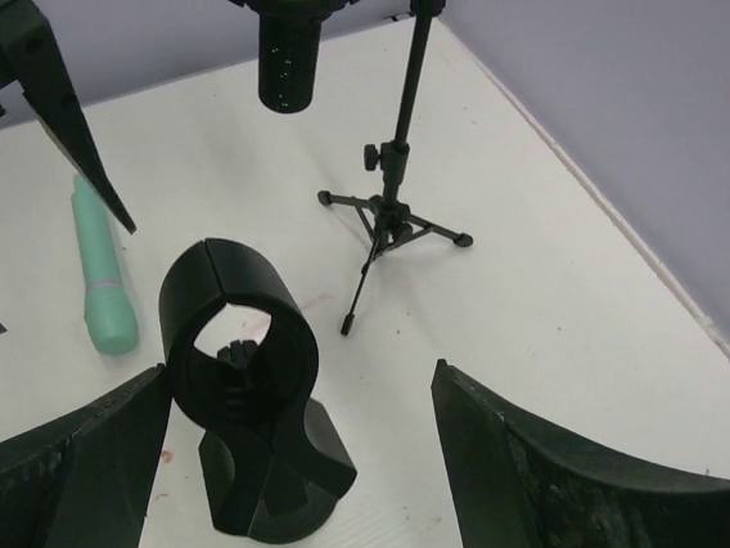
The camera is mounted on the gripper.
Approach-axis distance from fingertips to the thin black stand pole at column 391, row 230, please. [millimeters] Looks like 291 millimeters.
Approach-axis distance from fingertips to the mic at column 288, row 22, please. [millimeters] Looks like 238 millimeters.
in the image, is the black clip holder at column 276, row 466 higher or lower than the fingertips The black clip holder at column 276, row 466 is lower in the image.
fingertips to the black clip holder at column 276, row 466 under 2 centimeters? No.
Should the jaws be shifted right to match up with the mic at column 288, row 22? No.
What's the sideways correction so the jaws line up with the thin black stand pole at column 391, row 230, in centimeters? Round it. Estimate: 7 centimeters to the right.
